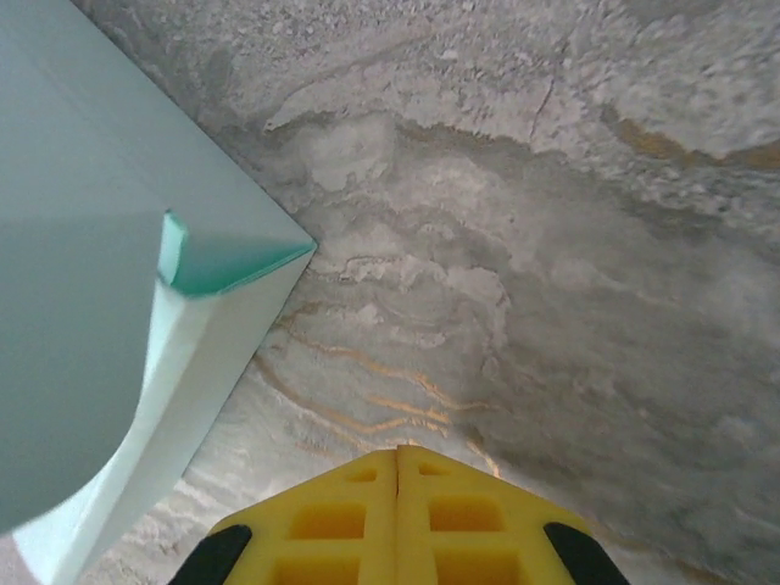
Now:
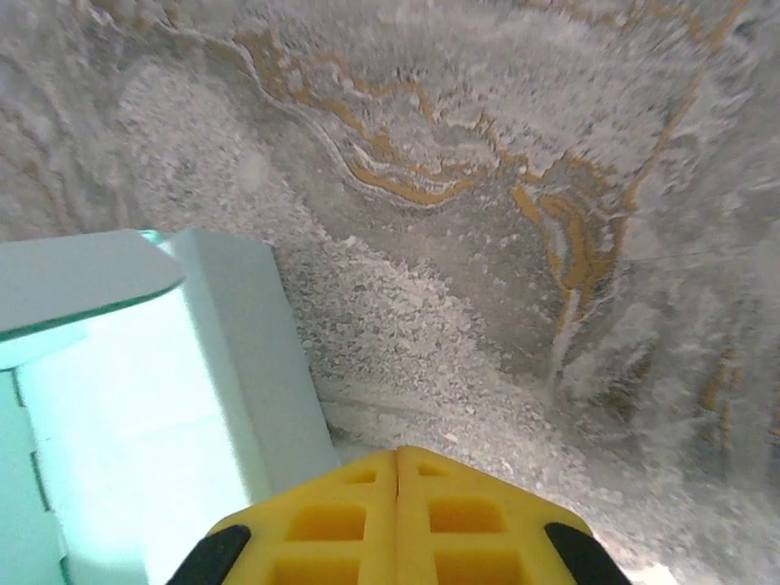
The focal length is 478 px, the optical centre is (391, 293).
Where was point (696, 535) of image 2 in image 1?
out of view
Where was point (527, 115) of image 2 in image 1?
out of view
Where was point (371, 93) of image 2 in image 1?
out of view
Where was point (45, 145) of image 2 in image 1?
out of view
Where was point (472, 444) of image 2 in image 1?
[475, 49]
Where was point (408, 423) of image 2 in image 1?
[398, 62]
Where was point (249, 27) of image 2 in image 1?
out of view
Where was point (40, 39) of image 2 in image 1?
out of view
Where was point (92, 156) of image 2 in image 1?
out of view
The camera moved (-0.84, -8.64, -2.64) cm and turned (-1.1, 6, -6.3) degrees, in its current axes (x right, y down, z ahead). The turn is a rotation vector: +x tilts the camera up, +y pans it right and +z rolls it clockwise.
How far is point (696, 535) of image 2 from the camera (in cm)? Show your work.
In image 1: out of view, so can't triangulate
Depth by eye ≈ 10.1 cm
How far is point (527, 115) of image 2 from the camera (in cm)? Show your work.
In image 1: out of view, so can't triangulate
Depth by eye ≈ 10.9 cm
